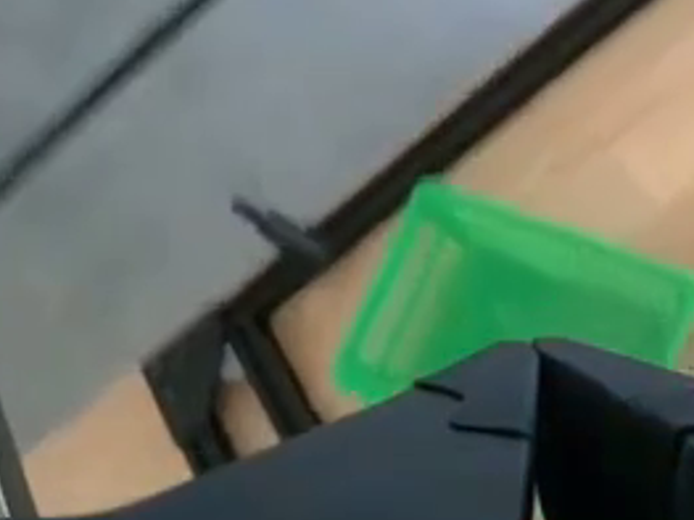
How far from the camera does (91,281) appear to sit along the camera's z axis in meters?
1.680

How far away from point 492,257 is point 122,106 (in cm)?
147.3

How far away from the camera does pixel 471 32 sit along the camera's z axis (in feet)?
4.714

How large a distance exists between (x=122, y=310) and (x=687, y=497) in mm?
1621

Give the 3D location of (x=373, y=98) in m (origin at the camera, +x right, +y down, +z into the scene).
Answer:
(0.049, -0.281, 1.491)

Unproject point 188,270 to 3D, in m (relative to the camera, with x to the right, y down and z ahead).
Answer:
(-0.278, 0.018, 1.572)

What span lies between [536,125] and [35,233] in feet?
4.963

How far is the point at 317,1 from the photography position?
1618mm

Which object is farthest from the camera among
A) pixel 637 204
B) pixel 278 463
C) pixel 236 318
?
pixel 236 318

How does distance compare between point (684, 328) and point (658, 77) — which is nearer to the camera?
point (684, 328)

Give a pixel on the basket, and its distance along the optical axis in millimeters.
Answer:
[500, 296], 448 millimeters

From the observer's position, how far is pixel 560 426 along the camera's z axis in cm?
8.8

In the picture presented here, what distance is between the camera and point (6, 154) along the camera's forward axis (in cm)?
190.6

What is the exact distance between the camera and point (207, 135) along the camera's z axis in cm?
164.8

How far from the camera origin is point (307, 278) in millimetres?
490

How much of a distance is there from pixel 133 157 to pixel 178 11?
32.3 cm

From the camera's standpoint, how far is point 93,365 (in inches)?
63.59

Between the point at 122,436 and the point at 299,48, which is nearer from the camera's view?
the point at 122,436
